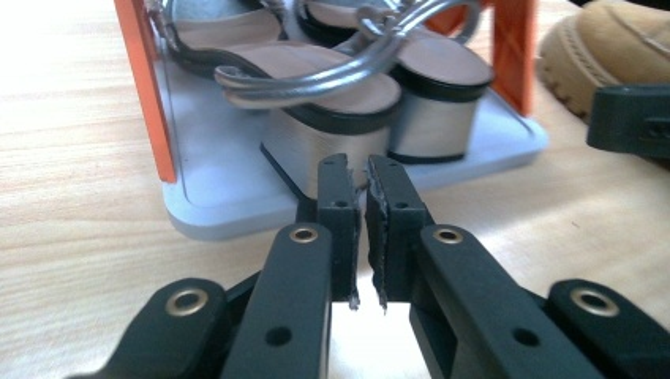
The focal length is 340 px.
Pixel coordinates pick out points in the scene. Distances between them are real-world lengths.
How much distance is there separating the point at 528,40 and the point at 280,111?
0.183 m

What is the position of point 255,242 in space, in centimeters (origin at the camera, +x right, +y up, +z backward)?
(-3.7, -2.6, -16.2)

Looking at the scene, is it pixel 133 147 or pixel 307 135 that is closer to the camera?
pixel 307 135

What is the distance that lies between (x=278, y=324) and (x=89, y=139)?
0.628ft

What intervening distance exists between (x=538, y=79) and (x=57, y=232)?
361 mm

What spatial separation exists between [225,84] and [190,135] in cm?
7.7

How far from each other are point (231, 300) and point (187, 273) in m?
0.093

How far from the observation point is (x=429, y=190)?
0.651 ft

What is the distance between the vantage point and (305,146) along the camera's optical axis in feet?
0.482

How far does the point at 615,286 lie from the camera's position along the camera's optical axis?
174 millimetres

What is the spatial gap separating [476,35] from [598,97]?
0.249 metres

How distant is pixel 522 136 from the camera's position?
22.9cm

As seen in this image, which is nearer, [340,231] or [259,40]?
[340,231]

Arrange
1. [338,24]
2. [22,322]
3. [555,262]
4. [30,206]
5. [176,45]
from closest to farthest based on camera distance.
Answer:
[22,322], [30,206], [555,262], [176,45], [338,24]

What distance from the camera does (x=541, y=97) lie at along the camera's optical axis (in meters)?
0.286

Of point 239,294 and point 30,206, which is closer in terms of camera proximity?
point 239,294

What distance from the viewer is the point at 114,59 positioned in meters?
0.237

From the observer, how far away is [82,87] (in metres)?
0.214

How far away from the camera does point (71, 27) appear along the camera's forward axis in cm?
25.4

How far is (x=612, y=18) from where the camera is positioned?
257mm

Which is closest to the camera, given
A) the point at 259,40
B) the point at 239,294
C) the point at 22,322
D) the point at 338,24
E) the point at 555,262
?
the point at 239,294

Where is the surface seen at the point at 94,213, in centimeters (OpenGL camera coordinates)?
(-11.3, -1.2, -16.0)

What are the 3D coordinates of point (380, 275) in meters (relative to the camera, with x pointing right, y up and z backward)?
(0.012, -0.022, -0.088)
